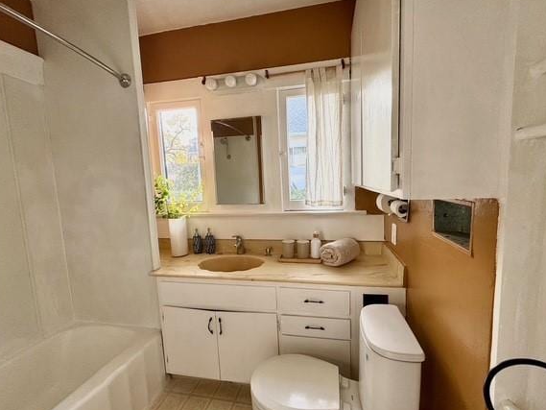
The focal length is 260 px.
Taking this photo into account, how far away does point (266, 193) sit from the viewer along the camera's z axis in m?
1.99

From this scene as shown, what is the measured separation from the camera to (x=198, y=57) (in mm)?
1951

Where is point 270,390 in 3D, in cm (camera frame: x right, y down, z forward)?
(-1, 86, 120)

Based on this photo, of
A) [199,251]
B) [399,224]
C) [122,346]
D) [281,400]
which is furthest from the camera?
[199,251]

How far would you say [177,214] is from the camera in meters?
2.02

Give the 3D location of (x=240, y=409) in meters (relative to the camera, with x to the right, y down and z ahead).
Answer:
(-0.20, 1.25, 1.59)

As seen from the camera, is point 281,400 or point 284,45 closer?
point 281,400

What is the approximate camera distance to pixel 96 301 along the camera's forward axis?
1845 mm

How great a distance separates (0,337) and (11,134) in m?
1.13

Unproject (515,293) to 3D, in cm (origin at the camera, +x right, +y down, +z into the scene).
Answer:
(55, 20, 57)

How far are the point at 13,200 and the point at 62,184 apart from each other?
0.27 meters

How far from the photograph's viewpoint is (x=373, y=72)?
92 centimetres

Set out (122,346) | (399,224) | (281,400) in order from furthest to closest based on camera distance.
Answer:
(122,346) > (399,224) > (281,400)

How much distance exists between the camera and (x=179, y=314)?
1.67 m

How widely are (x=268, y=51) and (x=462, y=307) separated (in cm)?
184

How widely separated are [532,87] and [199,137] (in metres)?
1.91

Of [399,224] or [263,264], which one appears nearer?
[399,224]

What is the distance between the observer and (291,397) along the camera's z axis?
1.16 meters

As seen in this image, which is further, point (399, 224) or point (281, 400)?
point (399, 224)

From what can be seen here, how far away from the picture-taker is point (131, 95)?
160cm

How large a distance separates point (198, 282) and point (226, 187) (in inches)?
29.5

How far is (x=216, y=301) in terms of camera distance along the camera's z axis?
1606 millimetres

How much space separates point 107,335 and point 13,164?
1.20 metres
